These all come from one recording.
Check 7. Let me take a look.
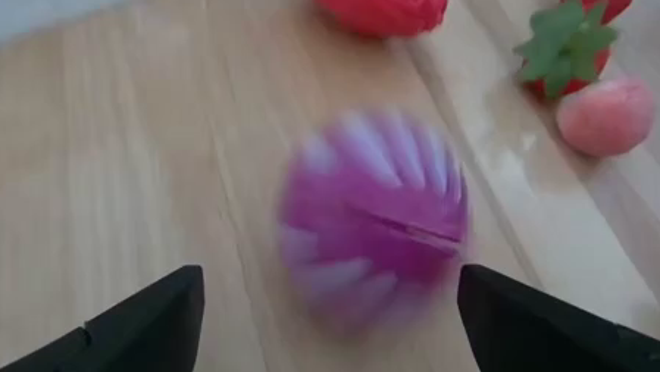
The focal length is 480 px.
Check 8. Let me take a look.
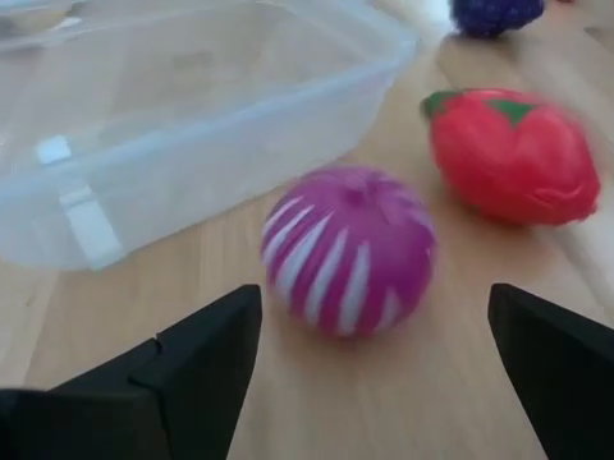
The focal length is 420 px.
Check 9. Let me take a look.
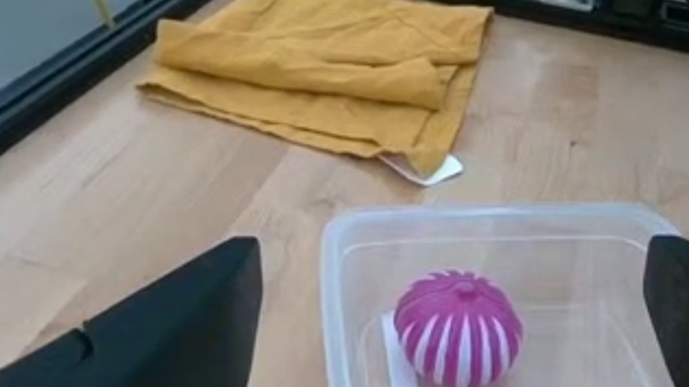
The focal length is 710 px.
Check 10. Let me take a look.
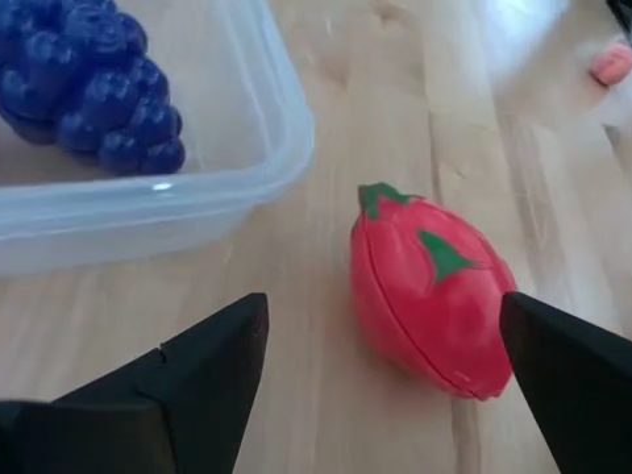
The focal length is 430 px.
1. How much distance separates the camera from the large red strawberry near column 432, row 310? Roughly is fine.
Somewhere near 0.12 m.
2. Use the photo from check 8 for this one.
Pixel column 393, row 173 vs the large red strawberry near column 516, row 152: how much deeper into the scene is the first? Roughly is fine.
It's 0.05 m farther away.
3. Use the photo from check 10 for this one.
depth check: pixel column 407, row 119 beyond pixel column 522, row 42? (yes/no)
No.
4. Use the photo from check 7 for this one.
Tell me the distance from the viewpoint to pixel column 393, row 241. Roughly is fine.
0.12 m, roughly.
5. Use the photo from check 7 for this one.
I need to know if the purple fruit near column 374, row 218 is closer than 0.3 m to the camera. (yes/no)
Yes.
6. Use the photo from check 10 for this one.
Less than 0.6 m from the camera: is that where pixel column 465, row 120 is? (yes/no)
Yes.
